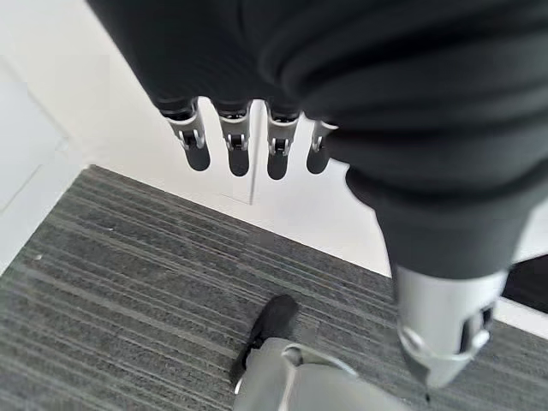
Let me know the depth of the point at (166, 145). The camera is 0.511 m from the point at (166, 145).
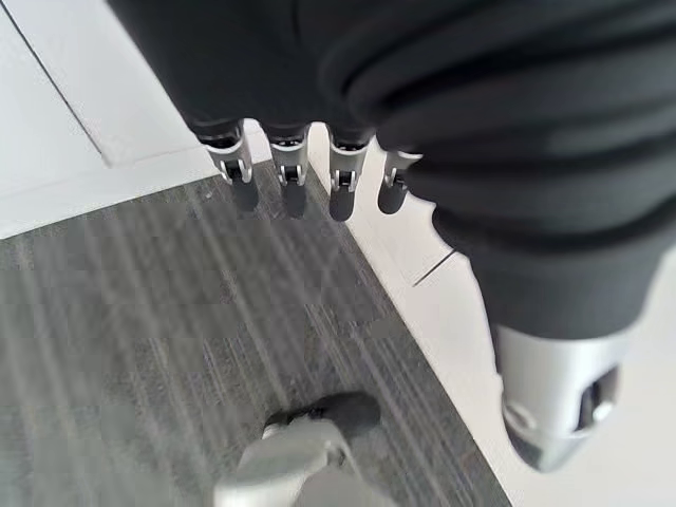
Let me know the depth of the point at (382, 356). The camera is 0.600 m from the point at (382, 356).
